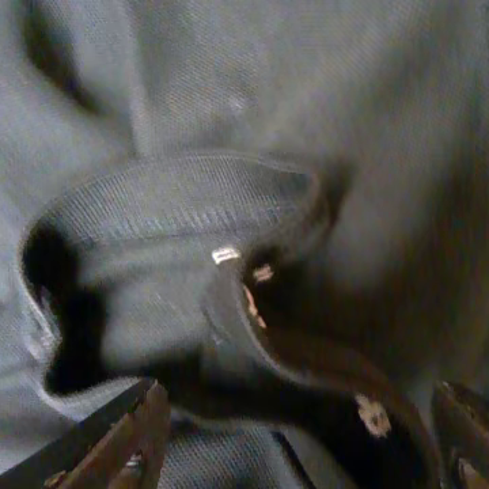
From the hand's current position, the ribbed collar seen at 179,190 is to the left.
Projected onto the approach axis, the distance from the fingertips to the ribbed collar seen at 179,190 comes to 4.8 cm.
